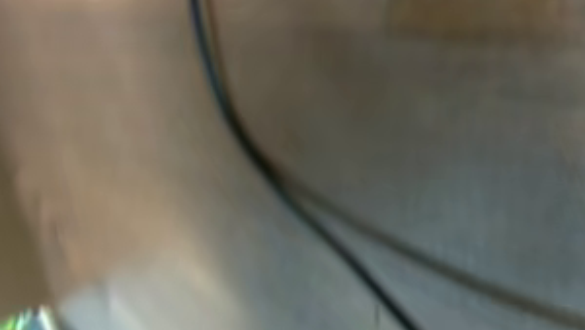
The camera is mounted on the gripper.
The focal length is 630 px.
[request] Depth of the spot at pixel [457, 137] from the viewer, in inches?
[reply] Around 6.1 in
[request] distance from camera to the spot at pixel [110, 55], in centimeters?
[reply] Around 34.1 cm
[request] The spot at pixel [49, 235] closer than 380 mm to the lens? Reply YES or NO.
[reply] NO
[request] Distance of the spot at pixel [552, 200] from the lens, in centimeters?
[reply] Around 13.7 cm
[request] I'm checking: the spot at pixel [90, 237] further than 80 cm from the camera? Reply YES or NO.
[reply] NO
